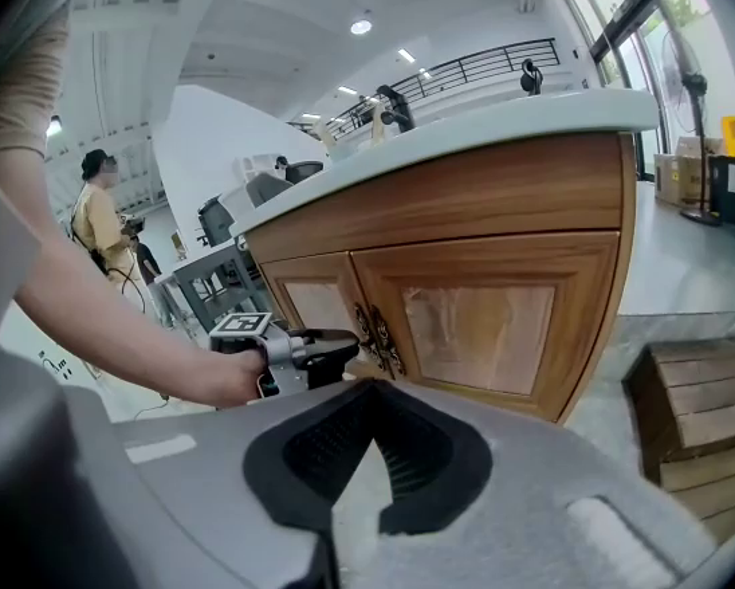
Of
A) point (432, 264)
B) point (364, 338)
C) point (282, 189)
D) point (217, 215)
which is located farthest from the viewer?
point (217, 215)

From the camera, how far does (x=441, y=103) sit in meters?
3.84

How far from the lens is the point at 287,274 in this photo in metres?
0.37

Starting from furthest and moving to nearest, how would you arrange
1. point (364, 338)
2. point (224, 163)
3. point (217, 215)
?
1. point (224, 163)
2. point (217, 215)
3. point (364, 338)

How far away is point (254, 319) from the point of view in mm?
237

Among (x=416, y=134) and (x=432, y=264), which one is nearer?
(x=416, y=134)

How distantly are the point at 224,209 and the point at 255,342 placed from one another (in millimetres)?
2312

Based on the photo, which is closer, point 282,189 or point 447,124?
point 447,124

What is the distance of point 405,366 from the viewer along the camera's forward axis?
314 millimetres

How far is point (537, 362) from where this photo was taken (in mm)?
188

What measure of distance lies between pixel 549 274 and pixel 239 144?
175.57 inches

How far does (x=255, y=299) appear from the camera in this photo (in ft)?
4.01

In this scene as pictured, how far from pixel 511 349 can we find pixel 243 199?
1912 mm

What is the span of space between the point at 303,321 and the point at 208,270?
937 millimetres

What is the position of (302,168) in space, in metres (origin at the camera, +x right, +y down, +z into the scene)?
(-0.642, -1.214, 1.731)

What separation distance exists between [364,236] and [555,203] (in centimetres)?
18.7

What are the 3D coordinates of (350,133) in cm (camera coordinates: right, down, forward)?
(-58.0, -510.1, 540.1)

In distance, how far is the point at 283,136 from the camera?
347.4cm

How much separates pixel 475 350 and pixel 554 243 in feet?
0.51

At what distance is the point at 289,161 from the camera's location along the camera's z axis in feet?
12.00

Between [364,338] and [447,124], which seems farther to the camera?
[364,338]

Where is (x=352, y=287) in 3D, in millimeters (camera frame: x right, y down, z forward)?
(-22, -9, 287)

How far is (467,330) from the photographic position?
223 mm
